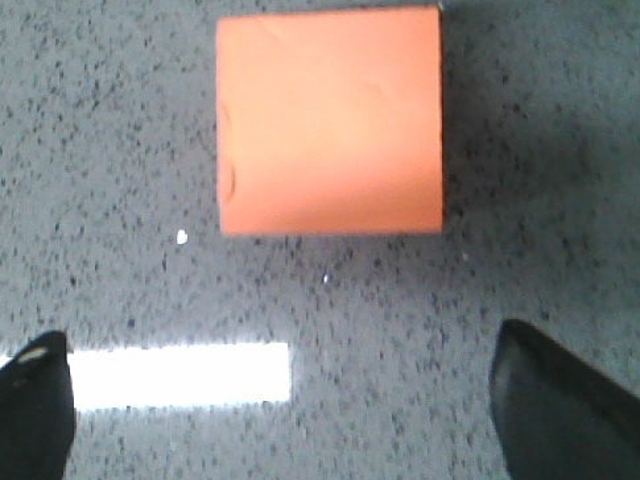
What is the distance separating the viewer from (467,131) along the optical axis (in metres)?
0.24

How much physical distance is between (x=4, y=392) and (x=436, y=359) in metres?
0.17

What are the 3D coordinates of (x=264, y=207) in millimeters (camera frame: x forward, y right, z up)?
(181, -16, 9)

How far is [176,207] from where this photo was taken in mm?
241

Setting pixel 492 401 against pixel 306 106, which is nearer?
pixel 492 401

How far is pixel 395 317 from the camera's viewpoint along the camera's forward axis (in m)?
0.24

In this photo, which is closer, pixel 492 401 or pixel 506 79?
pixel 492 401

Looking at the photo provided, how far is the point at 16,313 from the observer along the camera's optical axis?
244mm

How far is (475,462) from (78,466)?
0.14 meters

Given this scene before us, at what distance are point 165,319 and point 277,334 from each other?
42 millimetres

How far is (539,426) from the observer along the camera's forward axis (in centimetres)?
10.1

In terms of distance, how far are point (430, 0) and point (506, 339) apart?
0.532 ft

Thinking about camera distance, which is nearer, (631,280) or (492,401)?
(492,401)

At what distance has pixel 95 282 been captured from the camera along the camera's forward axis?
0.796 ft

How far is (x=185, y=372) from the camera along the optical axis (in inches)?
9.54

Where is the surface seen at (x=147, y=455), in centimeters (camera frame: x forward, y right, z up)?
(24.4, -6.4, -8.0)

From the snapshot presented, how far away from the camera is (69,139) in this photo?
24.1 centimetres

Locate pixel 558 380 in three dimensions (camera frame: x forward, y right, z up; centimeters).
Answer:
(9.5, 3.3, -1.9)

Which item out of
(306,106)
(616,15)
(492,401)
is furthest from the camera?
(616,15)

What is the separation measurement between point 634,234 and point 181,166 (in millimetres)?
163

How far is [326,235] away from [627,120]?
0.369 ft

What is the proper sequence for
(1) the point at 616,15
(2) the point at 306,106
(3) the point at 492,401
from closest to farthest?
1. (3) the point at 492,401
2. (2) the point at 306,106
3. (1) the point at 616,15

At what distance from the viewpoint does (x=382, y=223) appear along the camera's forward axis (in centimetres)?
17.9
